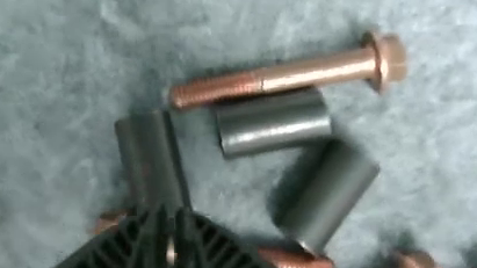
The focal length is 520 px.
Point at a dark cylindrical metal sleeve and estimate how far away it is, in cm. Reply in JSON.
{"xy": [266, 123], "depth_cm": 15.8}
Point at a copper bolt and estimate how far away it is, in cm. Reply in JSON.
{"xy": [380, 62], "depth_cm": 16.0}
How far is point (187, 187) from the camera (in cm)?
16.0
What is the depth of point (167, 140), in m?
0.158
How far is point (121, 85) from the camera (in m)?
0.172
